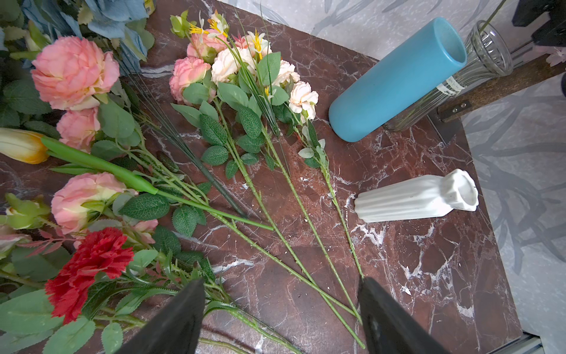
Is the red carnation at pixel (88, 266) sitting left or right of the fingertips?
Answer: left
How far in front of the end effector tip, along its axis, is the red carnation at pixel (88, 266)? Answer in cm. Number only.
Answer: 5.0
